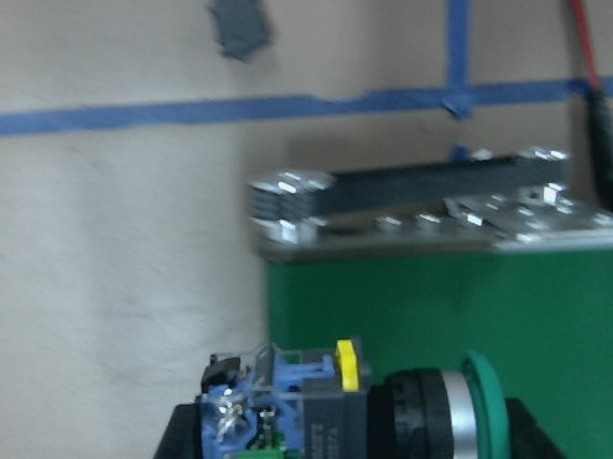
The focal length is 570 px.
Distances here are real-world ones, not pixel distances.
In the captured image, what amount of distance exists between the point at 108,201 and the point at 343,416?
0.516 feet

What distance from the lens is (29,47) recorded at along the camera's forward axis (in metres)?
0.234

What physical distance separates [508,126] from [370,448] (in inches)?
6.53

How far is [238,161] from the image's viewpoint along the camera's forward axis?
0.253 metres

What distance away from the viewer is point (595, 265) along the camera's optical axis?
199 mm

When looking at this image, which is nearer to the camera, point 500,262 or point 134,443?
point 500,262

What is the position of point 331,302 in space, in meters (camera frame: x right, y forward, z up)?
(0.008, 0.196, -0.025)

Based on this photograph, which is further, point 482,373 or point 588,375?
point 588,375

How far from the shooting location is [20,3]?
0.753 ft

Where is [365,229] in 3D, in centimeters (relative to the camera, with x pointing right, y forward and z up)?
(2.1, 20.0, 0.0)

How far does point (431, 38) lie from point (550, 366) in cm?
14.0

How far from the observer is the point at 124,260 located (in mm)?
262

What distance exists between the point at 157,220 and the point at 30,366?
0.096 m

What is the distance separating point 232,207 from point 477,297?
11.5 centimetres

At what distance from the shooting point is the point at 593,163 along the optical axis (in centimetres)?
26.1

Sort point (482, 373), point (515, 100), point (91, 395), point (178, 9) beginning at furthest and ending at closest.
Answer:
point (91, 395) > point (515, 100) > point (178, 9) > point (482, 373)

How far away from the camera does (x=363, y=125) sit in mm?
253

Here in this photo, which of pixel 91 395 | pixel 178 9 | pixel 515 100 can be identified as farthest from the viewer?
pixel 91 395

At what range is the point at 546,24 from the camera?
0.246 metres

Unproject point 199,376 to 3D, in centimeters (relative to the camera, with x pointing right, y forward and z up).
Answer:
(-5.2, 28.0, -7.2)

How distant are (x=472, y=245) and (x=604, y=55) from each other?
0.411 feet

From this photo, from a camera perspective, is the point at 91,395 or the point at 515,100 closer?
the point at 515,100

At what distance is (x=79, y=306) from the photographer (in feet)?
0.874
